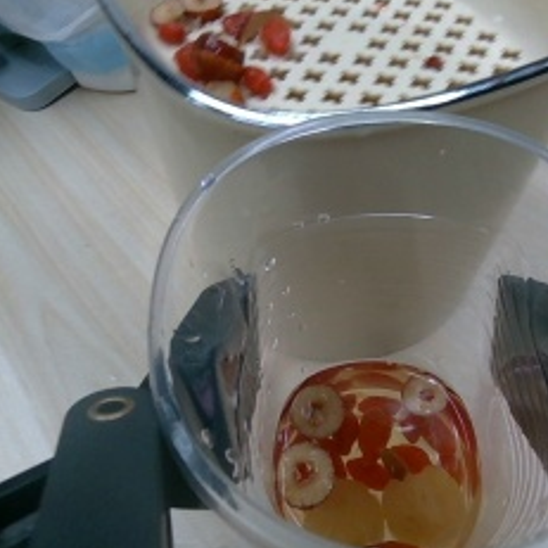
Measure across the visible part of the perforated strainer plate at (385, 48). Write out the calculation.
Real size ≈ 9.2 cm
Edge pixels: (247, 53), (520, 53)
Size in pixels = 520 − 247 = 273 px
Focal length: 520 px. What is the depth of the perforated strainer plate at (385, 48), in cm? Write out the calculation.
Depth = focal length × real size / size in pixels = 520 × 9.2 / 273 = 17.5 cm
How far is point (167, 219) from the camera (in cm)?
26.3
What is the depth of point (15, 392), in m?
0.206
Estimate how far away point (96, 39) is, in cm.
28.4
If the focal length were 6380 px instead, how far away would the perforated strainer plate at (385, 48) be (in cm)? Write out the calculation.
Depth = focal length × real size / size in pixels = 6380 × 9.2 / 273 = 215.0 cm
